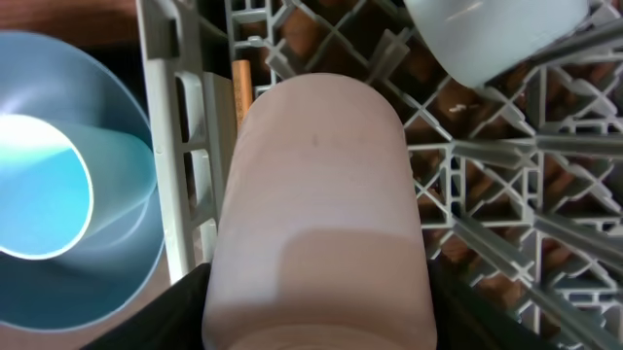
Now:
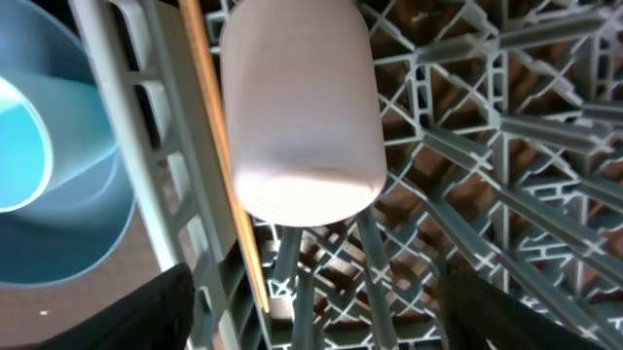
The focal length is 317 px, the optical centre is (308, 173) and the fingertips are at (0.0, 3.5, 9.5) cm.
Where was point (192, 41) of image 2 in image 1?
[239, 110]
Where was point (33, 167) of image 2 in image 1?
[74, 216]
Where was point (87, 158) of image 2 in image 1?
[124, 207]
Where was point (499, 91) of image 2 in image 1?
[534, 189]
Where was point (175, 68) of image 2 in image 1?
[221, 137]
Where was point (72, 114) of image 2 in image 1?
[117, 166]
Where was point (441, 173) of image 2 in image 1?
[468, 260]
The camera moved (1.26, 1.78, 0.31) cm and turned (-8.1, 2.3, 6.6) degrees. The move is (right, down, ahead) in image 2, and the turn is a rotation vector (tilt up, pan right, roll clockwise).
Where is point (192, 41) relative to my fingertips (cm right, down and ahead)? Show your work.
In image 1: (239, 110)
Lens distortion: small
Corrected for the turn = (239, 110) rotated by (8.1, -2.3, -6.6) degrees = (213, 71)
Shift in y = 71 - 41 = 30 px
Pixels from centre = 71 - 173 = -102 px
Depth = (focal length × move down - pixels from centre × move ahead) / shift = (317 × 1.78 - (-102) × 0.31) / 30 = (564.26 - (-31.62)) / 30 = 595.88 / 30 = 19.9 cm
Right of the camera ≈ -7.4 cm
Down from the camera ≈ -8.4 cm
From the fingertips = (right, down, depth) - fingertips = (-7.4, -8.4, 19.9) - (0.0, 3.5, 9.5) = (-7.4, -11.9, 10.4) cm
Is that point where the fingertips would close? no
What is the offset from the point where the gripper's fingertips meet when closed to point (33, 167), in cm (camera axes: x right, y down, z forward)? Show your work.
In image 1: (74, 216)
Lens distortion: small
Corrected for the turn = (74, 216) rotated by (8.1, -2.3, -6.6) degrees = (62, 199)
Shift in y = 199 - 167 = 32 px
Pixels from centre = 199 - 173 = 26 px
Depth = (focal length × move down - pixels from centre × move ahead) / shift = (317 × 1.78 - 26 × 0.31) / 32 = (564.26 - 8.06) / 32 = 556.2 / 32 = 17.4 cm
Right of the camera ≈ -15.3 cm
Down from the camera ≈ -0.3 cm
From the fingertips = (right, down, depth) - fingertips = (-15.3, -0.3, 17.4) - (0.0, 3.5, 9.5) = (-15.3, -3.8, 7.9) cm
Is that point where the fingertips would close? no
